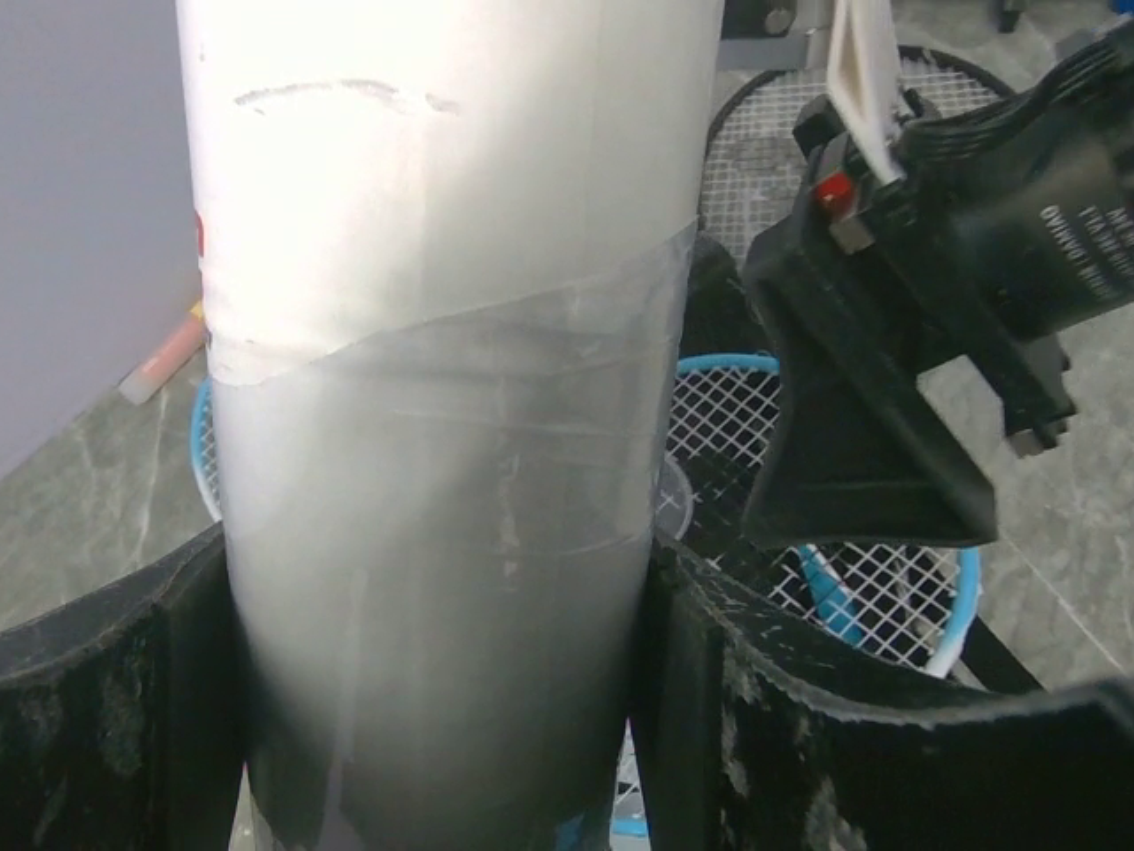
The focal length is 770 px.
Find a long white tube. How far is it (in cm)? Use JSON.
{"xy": [447, 146], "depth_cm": 7.3}
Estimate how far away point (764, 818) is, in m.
0.07
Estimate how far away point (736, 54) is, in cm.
18.8
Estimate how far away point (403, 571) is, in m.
0.09
